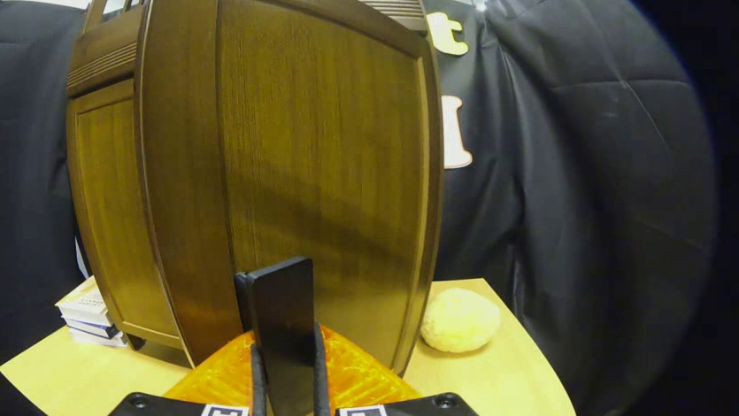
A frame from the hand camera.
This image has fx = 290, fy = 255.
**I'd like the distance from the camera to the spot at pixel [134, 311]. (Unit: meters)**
0.339 m

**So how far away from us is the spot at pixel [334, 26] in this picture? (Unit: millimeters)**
150 mm

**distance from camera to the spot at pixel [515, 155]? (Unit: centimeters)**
98.0 cm

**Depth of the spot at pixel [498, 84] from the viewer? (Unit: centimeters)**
101.1 cm

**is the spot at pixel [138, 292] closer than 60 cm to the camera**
Yes

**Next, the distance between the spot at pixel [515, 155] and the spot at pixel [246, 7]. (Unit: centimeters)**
108.4 cm

